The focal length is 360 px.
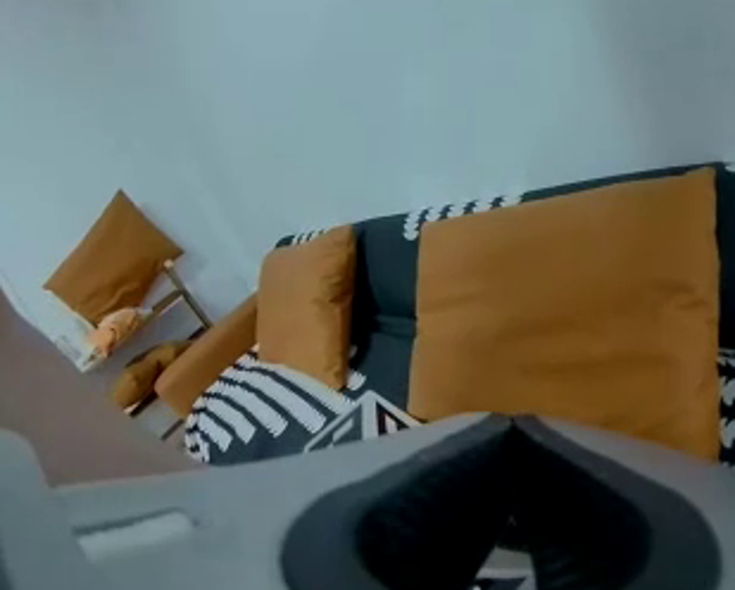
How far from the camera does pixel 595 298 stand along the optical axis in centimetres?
37.7

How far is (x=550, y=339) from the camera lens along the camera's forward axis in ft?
1.384

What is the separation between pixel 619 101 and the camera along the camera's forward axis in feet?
1.213

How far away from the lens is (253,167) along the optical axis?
1241 millimetres

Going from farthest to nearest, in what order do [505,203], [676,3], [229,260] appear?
1. [229,260]
2. [505,203]
3. [676,3]

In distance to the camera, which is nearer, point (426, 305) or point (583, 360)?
point (583, 360)

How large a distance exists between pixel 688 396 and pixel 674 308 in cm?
10.3

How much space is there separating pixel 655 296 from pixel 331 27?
0.774 metres

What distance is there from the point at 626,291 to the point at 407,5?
0.585m

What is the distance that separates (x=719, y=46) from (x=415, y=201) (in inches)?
25.88

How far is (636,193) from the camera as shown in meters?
0.350

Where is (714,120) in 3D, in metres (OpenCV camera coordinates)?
(0.437, -0.229, 0.283)

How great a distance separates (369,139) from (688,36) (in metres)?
0.650

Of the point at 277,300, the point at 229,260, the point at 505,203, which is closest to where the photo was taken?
the point at 505,203

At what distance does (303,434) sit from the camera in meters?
0.844

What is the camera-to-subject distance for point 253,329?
1360 mm

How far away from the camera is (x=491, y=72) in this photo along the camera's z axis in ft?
1.598

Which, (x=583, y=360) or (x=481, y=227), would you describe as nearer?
(x=583, y=360)

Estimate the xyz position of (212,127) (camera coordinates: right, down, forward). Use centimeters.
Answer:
(-59.5, -57.2, 129.1)

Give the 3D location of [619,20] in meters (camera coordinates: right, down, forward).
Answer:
(0.296, -0.363, 0.303)

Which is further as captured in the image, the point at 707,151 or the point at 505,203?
the point at 505,203

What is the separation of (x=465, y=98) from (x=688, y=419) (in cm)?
59.0

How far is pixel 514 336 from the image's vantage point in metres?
0.467
